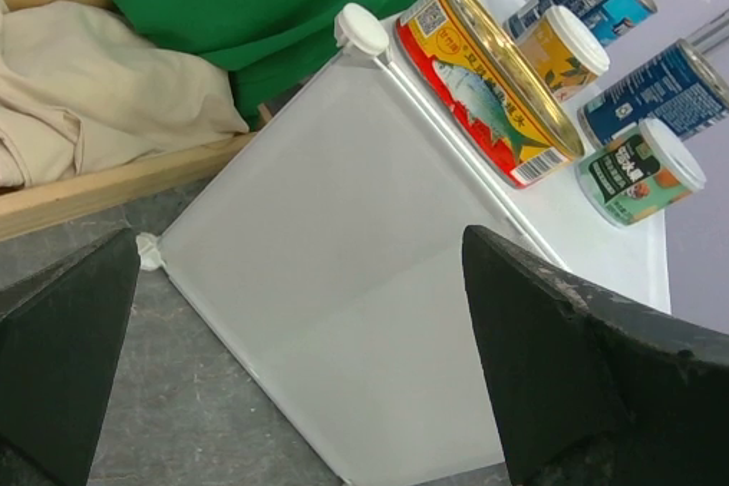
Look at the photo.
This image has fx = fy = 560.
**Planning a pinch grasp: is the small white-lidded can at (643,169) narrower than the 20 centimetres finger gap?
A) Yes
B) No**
A

